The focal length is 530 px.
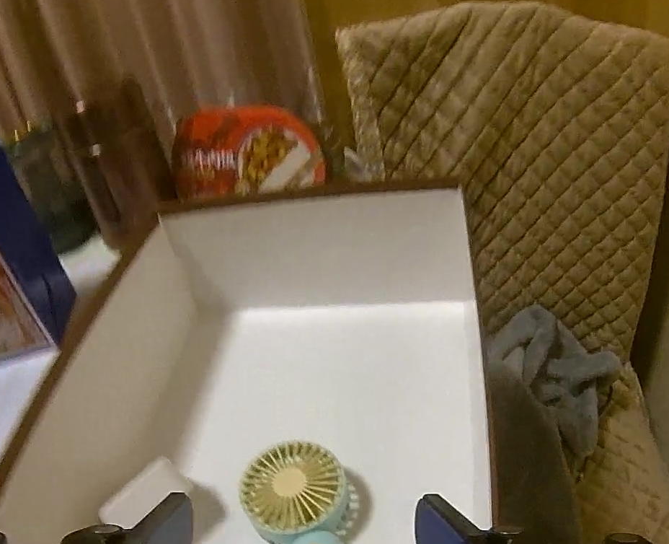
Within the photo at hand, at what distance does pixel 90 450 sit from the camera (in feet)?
1.00

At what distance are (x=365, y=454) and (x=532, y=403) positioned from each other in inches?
13.61

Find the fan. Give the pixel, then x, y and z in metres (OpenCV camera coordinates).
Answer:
[306,526], at (-0.014, 0.136, 0.270)

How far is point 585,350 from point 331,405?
46.5cm

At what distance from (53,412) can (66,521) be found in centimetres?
6.7

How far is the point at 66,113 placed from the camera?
53.2 cm

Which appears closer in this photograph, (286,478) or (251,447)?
(286,478)

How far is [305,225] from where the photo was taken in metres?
0.42

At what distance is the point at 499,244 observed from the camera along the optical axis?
68.3 centimetres

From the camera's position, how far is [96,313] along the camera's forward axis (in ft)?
1.11

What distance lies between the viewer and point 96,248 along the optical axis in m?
0.64

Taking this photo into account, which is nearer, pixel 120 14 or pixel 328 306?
pixel 328 306

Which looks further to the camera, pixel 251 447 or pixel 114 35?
pixel 114 35

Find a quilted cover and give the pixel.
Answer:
(544,151)

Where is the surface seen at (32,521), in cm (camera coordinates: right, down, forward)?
(-16.6, 13.1, 24.0)

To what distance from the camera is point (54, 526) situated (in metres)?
0.26

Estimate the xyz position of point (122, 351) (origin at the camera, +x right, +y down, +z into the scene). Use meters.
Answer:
(-0.149, 0.052, 0.357)

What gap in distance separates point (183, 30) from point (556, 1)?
1054 mm

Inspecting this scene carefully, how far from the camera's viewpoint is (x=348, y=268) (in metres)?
0.44
